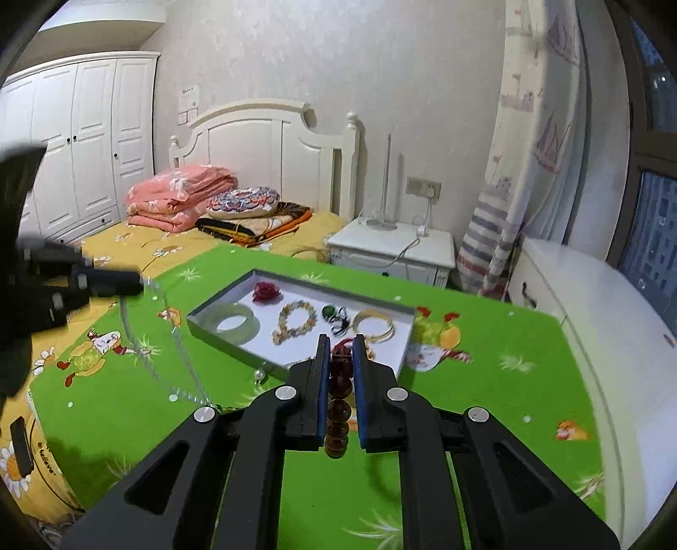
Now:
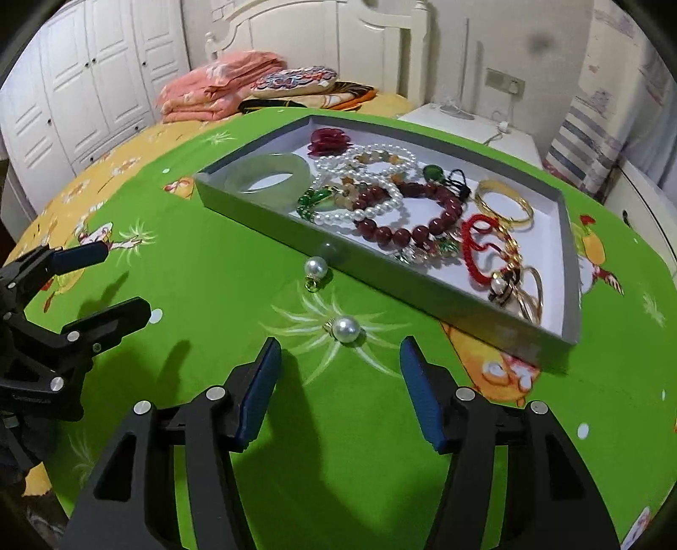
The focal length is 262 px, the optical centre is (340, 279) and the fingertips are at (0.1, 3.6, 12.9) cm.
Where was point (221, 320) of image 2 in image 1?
[213, 400]
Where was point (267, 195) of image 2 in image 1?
[232, 335]
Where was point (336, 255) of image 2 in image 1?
[269, 368]
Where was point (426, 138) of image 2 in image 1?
[325, 288]
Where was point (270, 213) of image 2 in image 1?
[234, 346]
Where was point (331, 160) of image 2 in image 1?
[268, 308]
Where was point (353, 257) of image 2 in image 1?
[276, 369]
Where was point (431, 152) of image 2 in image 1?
[330, 296]
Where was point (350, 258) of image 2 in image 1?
[276, 369]
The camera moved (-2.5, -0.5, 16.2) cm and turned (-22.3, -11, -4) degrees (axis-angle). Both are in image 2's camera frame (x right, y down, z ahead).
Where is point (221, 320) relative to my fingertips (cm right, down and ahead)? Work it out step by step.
In image 1: (213, 400)
Lens distortion: too large to triangulate
Depth ≈ 13.9 cm
Right of the camera ≈ -6.9 cm
Down from the camera ≈ 2.3 cm
From the fingertips = (right, down, depth) - fingertips = (-6.9, 2.3, 13.9) - (0.1, 3.6, 12.9) = (-7.0, -1.3, 1.0) cm
Would the fingertips close on that exact spot? no
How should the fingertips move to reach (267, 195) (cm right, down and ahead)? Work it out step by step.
In image 1: (232, 335)
Lens distortion: too large to triangulate
Depth ≈ 18.1 cm
Right of the camera ≈ -5.4 cm
Down from the camera ≈ -6.2 cm
From the fingertips = (right, down, depth) - fingertips = (-5.4, -6.2, 18.1) - (0.1, 3.6, 12.9) = (-5.5, -9.8, 5.2) cm
Would the fingertips close on that exact spot? no
